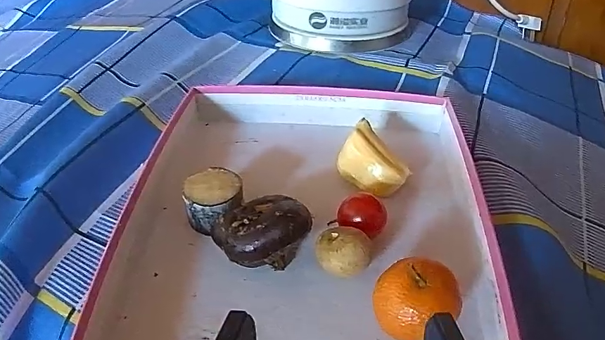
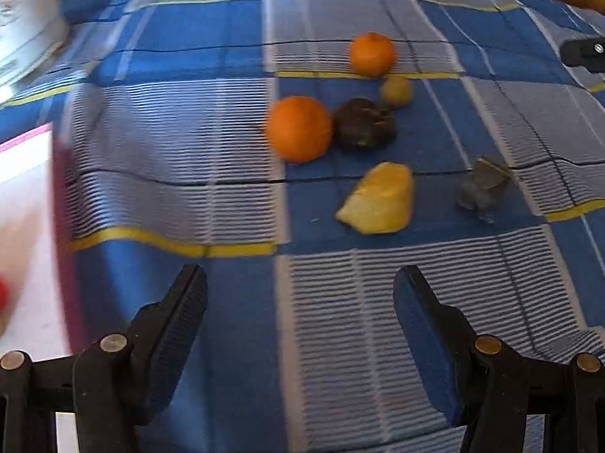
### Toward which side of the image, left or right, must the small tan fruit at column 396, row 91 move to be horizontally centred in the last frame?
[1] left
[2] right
1

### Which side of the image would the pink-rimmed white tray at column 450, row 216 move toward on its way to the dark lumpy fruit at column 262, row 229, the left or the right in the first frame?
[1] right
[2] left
2

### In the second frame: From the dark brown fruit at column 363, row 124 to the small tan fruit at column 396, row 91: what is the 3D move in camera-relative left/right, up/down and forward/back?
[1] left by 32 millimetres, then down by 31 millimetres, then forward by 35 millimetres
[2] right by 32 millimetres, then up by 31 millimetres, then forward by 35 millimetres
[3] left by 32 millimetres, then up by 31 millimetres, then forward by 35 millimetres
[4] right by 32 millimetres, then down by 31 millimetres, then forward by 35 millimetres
2

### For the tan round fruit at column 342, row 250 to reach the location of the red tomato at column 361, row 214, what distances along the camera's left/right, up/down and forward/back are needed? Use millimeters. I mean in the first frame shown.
Right by 10 millimetres, then up by 17 millimetres, then forward by 21 millimetres.

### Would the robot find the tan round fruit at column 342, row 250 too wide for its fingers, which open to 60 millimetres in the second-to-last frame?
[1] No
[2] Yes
1

